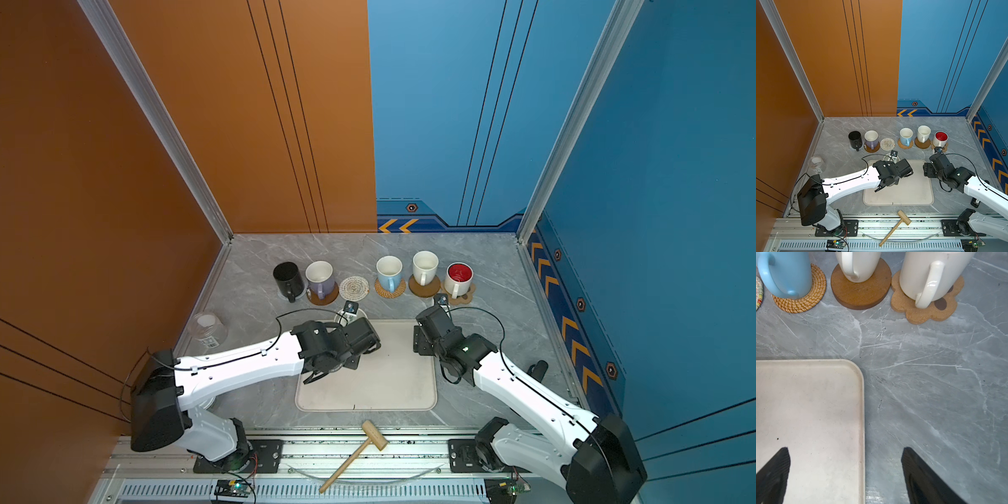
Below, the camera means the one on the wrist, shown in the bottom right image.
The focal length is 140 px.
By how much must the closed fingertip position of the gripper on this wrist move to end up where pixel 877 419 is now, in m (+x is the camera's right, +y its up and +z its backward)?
(0.015, -0.009, -0.122)

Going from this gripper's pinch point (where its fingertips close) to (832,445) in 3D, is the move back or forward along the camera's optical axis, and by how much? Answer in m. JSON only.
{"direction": "forward", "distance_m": 0.101}

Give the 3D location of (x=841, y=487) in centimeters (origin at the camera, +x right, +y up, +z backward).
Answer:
(-5.5, -13.7, -18.6)

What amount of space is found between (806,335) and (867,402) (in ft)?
0.49

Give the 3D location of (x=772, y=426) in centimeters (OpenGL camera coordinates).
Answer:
(-16.5, -7.0, -18.5)

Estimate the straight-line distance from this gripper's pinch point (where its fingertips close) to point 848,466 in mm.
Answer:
121

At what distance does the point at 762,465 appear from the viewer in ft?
0.57

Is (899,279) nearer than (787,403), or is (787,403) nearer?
(787,403)

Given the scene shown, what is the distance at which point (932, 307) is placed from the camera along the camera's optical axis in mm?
259

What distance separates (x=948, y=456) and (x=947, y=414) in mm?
52

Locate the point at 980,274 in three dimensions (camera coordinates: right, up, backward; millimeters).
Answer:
(167, 170, -292)

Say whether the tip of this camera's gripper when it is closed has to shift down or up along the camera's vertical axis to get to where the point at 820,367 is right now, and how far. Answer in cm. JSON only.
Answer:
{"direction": "up", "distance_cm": 6.3}

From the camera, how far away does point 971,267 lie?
0.29 meters

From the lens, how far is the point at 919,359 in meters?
0.24

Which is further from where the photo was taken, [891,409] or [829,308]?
[829,308]

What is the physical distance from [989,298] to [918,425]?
0.768 feet

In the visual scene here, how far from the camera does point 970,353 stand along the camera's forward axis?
256mm

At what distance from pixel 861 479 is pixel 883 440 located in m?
0.06

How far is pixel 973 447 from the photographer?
227mm

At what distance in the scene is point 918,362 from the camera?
0.24 meters

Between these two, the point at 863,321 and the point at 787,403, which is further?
the point at 863,321

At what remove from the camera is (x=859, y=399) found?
212mm

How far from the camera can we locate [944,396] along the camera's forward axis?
236 mm

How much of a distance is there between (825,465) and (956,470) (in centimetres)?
17.3

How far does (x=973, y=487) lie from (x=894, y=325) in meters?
0.24
